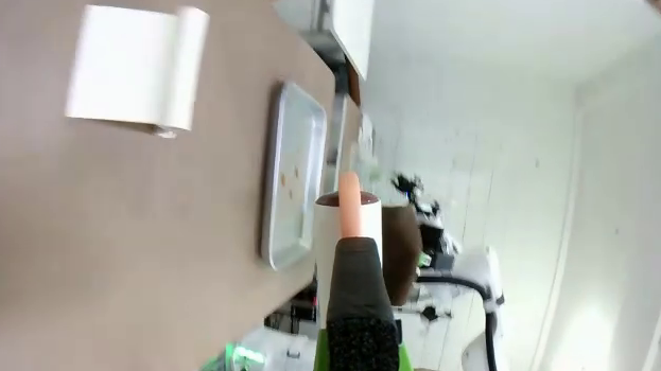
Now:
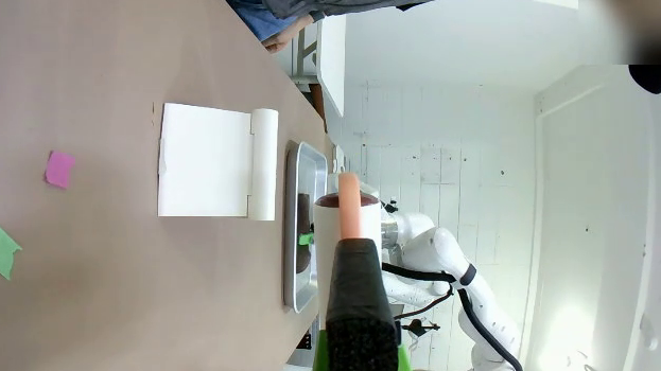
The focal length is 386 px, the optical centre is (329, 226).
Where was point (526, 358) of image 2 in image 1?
[540, 364]
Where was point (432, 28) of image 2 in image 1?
[474, 7]
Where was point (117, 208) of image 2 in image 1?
[13, 97]
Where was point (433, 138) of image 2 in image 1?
[469, 122]
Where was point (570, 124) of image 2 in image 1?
[609, 122]
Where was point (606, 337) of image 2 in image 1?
[622, 349]
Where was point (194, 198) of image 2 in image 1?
[104, 99]
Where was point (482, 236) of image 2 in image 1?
[509, 229]
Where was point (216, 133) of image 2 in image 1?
[138, 33]
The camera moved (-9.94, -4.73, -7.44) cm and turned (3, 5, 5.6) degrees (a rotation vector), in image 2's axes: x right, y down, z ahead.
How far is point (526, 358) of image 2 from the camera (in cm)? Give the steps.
Same point in image 1: (540, 364)
Lens distortion: too large to triangulate
Depth by eye: about 356.4 cm
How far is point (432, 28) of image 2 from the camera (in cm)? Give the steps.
Same point in image 1: (474, 7)
Lens distortion: too large to triangulate
Depth by eye: about 267.3 cm
